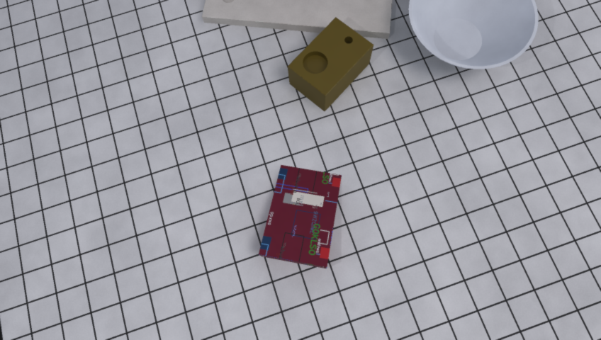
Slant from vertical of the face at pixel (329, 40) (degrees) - 90°
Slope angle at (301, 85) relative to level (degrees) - 90°
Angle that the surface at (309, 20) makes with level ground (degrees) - 0°
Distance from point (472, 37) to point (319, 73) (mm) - 163 mm
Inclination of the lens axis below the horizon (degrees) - 74°
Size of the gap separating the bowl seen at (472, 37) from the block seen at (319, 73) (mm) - 36 mm
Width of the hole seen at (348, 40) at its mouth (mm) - 8 mm
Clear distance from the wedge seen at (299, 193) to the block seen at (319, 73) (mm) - 59 mm
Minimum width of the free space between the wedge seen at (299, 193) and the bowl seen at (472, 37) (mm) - 131 mm
